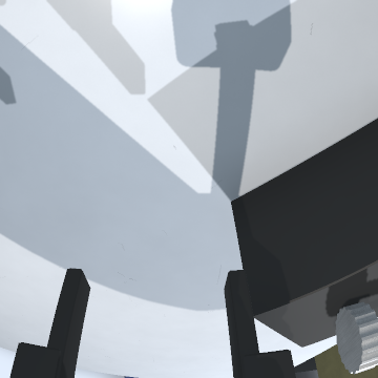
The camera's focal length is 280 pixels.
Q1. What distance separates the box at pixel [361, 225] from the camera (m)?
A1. 0.114 m

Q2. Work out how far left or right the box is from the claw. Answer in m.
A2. right: 0.098 m

